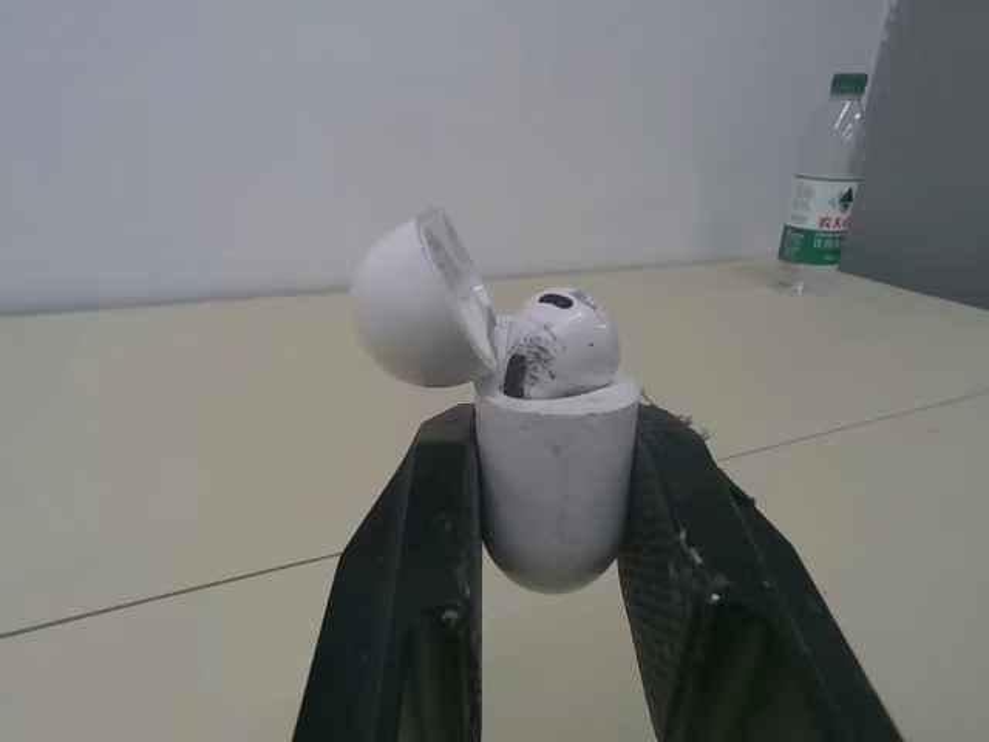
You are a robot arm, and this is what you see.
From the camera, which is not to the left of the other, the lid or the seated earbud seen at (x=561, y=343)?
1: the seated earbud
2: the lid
1
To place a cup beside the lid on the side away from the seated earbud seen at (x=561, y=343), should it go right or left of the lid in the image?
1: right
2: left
2
